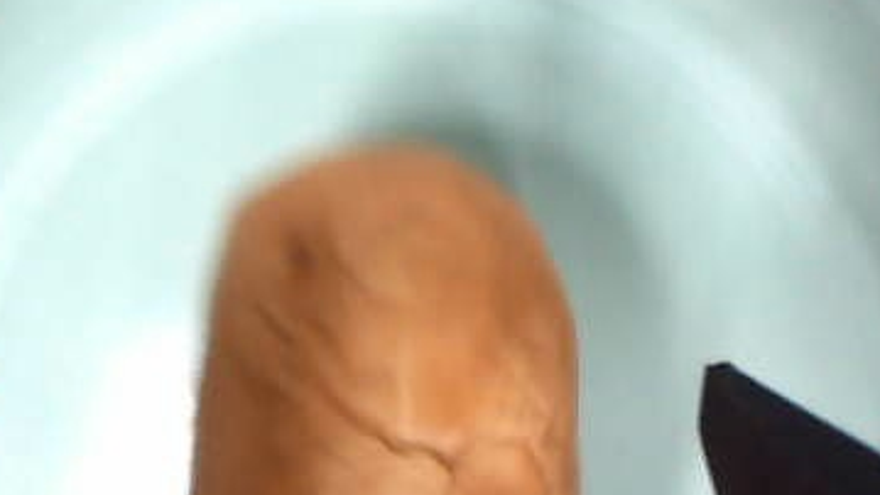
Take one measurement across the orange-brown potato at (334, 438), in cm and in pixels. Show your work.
Actual size ≈ 4.5 cm
Edges: (197, 438), (574, 438)
Size in pixels = 574 - 197 = 377 px
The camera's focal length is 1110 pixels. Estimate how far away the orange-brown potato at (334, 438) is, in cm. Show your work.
Depth = focal length × actual size / size in pixels = 1110 × 4.5 / 377 = 13.2 cm
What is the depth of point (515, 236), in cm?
13.8
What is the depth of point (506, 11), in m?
0.166
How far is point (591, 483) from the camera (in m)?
0.166
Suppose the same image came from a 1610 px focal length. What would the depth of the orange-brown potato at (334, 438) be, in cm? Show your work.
Depth = focal length × actual size / size in pixels = 1610 × 4.5 / 377 = 19.2 cm
